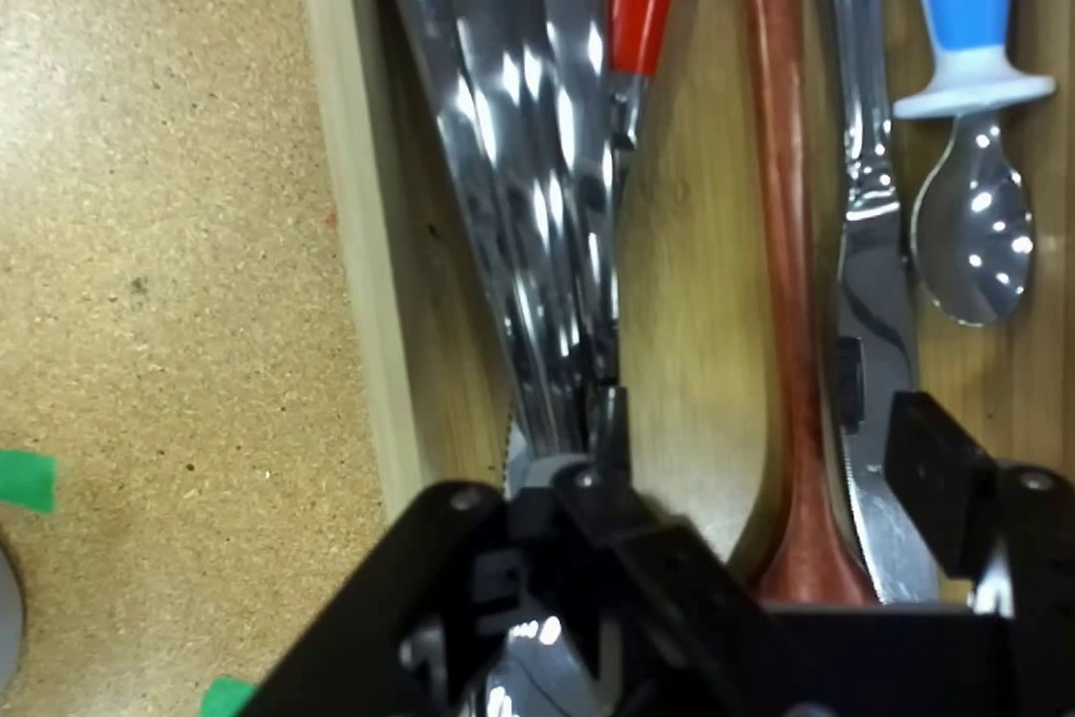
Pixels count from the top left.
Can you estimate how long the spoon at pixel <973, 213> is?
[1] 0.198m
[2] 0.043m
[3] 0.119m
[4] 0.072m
[2] 0.043m
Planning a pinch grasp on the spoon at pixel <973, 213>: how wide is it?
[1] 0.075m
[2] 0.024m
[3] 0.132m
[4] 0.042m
[2] 0.024m
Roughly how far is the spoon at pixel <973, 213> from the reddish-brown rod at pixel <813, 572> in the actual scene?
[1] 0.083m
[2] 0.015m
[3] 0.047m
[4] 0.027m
[1] 0.083m
